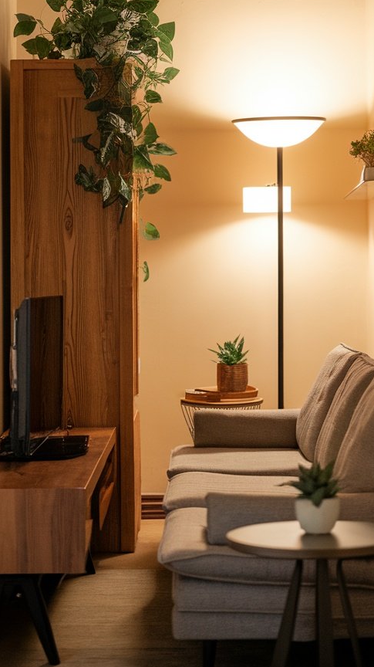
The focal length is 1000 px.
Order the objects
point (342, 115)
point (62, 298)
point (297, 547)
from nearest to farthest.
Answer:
point (297, 547)
point (62, 298)
point (342, 115)

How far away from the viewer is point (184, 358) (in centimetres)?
537

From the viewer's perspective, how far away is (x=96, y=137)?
444 cm

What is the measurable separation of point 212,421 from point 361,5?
7.70 ft

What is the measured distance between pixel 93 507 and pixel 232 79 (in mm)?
2476

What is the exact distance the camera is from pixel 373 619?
3.02 meters

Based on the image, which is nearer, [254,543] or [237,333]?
[254,543]

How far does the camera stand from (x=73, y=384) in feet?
14.9

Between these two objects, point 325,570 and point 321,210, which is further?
point 321,210

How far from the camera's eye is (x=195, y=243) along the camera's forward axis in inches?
210

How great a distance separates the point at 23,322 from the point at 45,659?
1.13 metres

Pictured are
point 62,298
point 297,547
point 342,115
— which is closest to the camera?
point 297,547

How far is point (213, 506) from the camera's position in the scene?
3029 mm

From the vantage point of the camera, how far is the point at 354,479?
3.10 meters

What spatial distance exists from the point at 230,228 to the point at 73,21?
4.65 feet

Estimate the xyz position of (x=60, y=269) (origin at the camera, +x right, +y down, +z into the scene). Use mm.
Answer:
(-564, -288, 4494)

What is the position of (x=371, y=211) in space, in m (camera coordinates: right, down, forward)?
(0.96, -0.64, 5.18)

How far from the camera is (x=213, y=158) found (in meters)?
5.31

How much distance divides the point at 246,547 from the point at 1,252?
2.40m

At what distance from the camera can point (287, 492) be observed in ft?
10.5

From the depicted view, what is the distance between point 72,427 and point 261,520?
171cm

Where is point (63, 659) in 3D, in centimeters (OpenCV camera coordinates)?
(-41, 108, 341)

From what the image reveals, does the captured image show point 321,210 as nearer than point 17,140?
No
